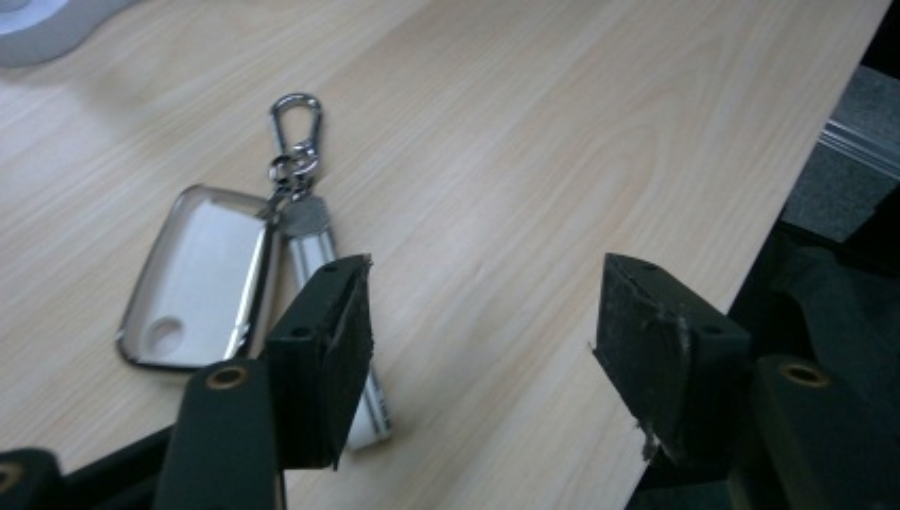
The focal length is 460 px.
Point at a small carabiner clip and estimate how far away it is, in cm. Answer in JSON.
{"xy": [302, 154], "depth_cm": 18.6}
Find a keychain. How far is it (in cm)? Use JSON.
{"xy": [200, 298], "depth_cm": 14.9}
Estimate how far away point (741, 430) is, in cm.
6.8
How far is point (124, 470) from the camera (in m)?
0.065
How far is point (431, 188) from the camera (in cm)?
18.7
